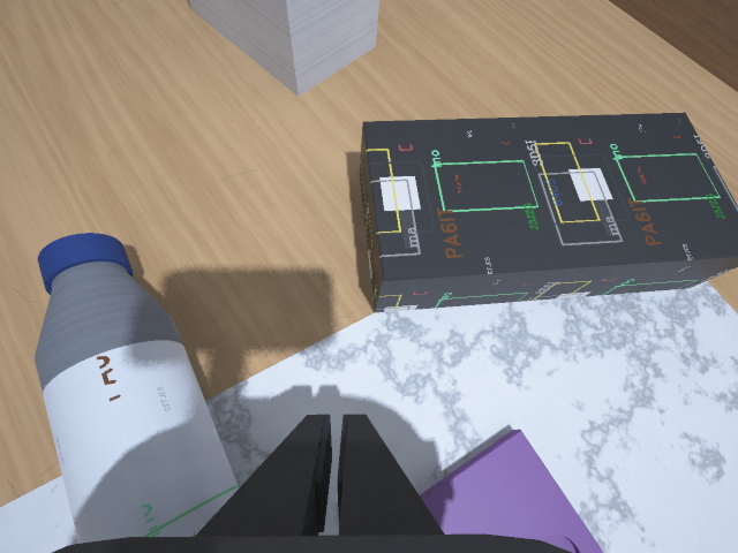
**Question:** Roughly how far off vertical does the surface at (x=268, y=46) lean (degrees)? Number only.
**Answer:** 0

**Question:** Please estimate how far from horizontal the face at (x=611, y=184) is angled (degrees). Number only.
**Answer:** 0

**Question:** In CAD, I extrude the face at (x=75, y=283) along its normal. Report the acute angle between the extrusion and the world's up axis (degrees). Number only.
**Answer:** 20

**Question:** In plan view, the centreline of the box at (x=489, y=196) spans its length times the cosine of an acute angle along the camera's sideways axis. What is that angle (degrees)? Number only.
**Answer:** 6

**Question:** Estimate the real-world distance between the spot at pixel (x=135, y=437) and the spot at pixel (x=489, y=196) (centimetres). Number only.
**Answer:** 15.7

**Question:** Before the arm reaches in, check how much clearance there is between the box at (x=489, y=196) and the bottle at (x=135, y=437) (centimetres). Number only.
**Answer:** 7.8

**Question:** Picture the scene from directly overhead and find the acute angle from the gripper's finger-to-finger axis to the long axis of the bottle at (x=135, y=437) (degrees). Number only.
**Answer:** 61

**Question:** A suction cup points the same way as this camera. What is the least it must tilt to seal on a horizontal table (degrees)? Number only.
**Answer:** 24

